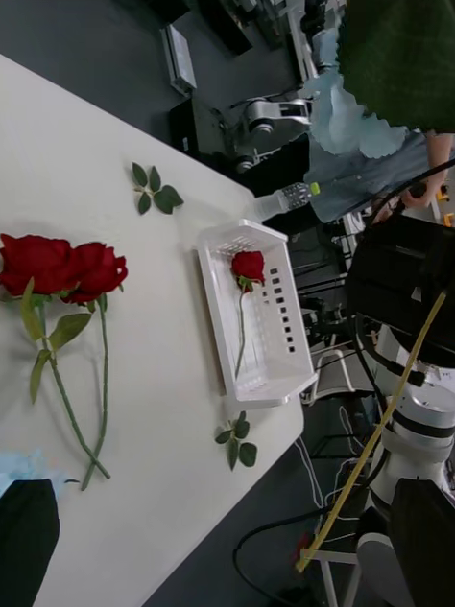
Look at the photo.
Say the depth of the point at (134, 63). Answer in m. 2.089 metres.
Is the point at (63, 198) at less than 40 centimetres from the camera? No
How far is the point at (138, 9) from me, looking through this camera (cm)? Its depth is about 225.8 centimetres.
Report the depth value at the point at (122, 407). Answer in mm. Looks like 522 millimetres.
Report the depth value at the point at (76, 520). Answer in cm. It's roughly 42.5 centimetres from the lens.
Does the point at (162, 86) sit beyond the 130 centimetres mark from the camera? Yes
